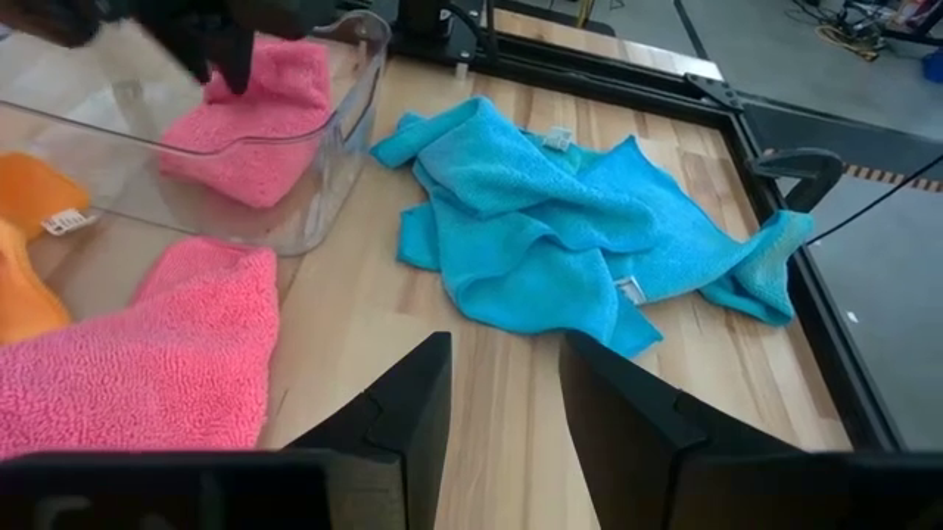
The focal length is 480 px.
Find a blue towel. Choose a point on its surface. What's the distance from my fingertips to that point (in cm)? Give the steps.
Where the fingertips would meet: at (515, 349), depth ≈ 10.9 cm
Blue towel: at (565, 236), depth ≈ 33.6 cm
Ahead = object depth - fingertip depth = 33.6 - 10.9 = 22.7 cm
Right of the fingertips ≈ 5.6 cm
Down from the fingertips ≈ -4.0 cm
Straight-line distance = sqrt(ahead^2 + right^2 + down^2) = sqrt(22.7^2 + 5.6^2 + (-4.0)^2) = 23.7 cm
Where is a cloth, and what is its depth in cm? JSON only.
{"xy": [34, 314], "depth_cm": 25.2}
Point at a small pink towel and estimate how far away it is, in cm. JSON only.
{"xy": [254, 174], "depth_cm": 31.5}
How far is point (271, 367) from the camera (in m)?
0.274
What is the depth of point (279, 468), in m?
0.035
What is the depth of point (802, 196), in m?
0.486
